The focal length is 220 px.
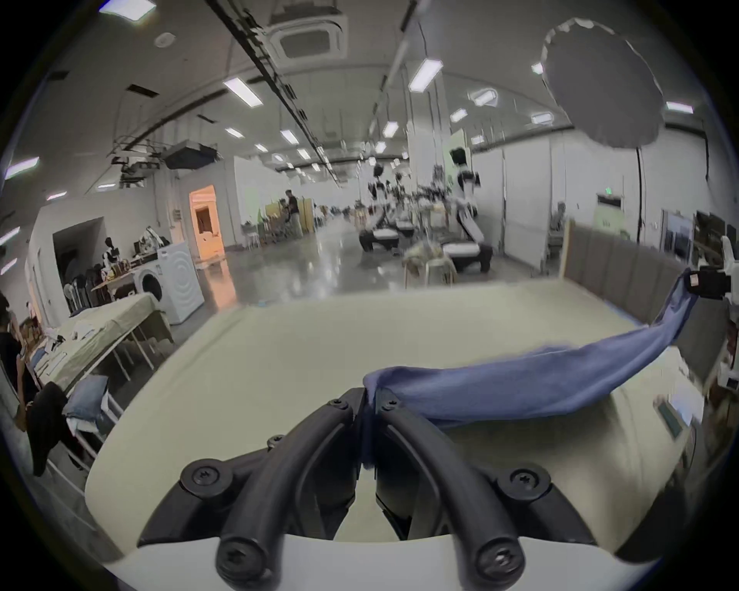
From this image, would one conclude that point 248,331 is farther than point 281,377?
Yes

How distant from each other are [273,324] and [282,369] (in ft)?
0.87

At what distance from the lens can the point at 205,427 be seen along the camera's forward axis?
34.2 cm

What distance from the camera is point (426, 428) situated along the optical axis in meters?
0.07

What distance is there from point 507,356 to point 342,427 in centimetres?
59.8

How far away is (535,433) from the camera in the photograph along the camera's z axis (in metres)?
0.29

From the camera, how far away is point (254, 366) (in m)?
0.54

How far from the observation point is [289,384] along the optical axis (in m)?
0.48

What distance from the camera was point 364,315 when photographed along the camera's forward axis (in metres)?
0.77

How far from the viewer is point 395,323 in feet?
2.35

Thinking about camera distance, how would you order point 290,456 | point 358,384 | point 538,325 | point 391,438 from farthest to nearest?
point 538,325 > point 358,384 > point 391,438 > point 290,456

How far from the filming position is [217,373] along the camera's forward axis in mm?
508

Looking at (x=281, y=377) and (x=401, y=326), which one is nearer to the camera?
(x=281, y=377)

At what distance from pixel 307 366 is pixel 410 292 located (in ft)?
1.79

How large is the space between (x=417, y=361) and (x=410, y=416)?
48.8cm

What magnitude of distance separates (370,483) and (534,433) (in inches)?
12.58

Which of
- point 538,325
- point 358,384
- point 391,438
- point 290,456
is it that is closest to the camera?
point 290,456

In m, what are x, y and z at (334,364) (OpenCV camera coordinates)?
(-0.093, 0.177, 0.547)

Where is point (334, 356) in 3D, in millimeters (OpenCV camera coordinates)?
(-96, 164, 575)

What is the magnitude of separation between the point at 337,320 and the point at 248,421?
0.45 m

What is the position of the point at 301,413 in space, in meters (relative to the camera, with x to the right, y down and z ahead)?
(-0.143, 0.246, 0.407)

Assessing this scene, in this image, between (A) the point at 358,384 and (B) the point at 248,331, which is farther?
(B) the point at 248,331

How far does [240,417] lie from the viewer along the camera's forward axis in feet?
1.25
